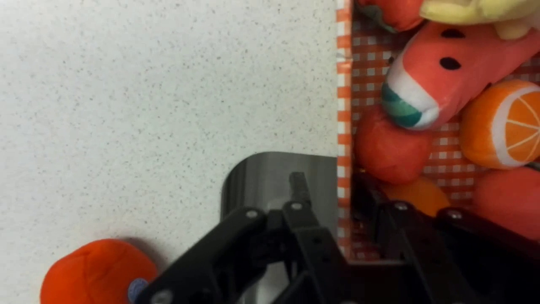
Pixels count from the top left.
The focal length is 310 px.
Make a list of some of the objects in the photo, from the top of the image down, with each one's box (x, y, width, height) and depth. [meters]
plush watermelon slice: [381, 22, 159, 108]; 0.156 m
orange plush fruit: [460, 80, 80, 89]; 0.173 m
red plush fruit: [354, 106, 79, 78]; 0.181 m
orange-red plush ball: [473, 167, 67, 73]; 0.181 m
orange plush fruit: [381, 176, 69, 41]; 0.191 m
orange-red plush ball: [40, 239, 117, 65]; 0.234 m

